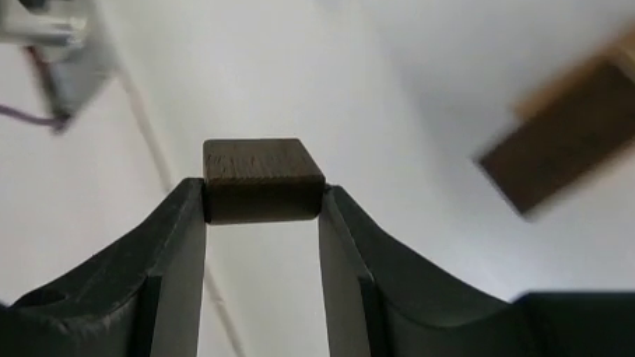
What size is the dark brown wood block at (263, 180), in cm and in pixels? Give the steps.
Physical size ≈ 2.9 cm
Edges: (206, 182), (324, 179)
Size in the image = √((324 - 206)² + (182 - 179)²) = 118 px
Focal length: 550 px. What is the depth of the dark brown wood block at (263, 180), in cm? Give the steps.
Distance = focal length · physical size / size in the image = 550 · 2.9 / 118 = 13.5 cm
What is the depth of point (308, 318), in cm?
39.1
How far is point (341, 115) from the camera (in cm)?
36.5
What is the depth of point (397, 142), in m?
0.341
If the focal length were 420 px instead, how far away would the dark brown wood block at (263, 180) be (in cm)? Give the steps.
Distance = focal length · physical size / size in the image = 420 · 2.9 / 118 = 10.3 cm
